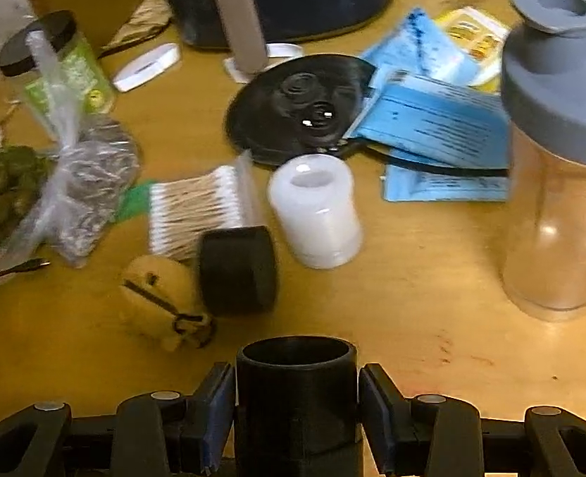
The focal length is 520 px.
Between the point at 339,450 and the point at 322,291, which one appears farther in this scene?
the point at 322,291

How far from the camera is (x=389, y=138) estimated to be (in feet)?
1.122

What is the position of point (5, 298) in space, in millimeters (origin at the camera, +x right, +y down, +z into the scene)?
(-223, 44, 369)

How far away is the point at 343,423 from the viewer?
0.389 ft

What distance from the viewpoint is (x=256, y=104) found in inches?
15.88

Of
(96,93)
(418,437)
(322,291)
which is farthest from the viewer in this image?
(96,93)

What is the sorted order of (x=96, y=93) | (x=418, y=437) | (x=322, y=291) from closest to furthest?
(x=418, y=437)
(x=322, y=291)
(x=96, y=93)

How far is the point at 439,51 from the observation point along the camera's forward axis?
36.2cm

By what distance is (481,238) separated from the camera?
30.9 cm

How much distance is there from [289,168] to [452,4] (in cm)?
28.7

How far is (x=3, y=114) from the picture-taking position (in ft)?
1.708

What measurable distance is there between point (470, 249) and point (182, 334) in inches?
6.94

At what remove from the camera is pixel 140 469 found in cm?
6.9

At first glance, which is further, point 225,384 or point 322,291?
point 322,291

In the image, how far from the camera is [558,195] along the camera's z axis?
0.626ft

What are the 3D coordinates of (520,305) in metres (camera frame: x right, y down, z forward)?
(0.125, 0.036, 0.273)

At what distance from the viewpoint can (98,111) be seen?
0.451 m

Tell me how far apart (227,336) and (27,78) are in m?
0.282

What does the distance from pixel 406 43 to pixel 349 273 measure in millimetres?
196

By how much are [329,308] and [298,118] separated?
14.5 cm

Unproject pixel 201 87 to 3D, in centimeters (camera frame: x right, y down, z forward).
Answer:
(-8.3, -13.5, 46.1)

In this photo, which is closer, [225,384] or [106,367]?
[225,384]

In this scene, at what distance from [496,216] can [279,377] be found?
0.243 meters
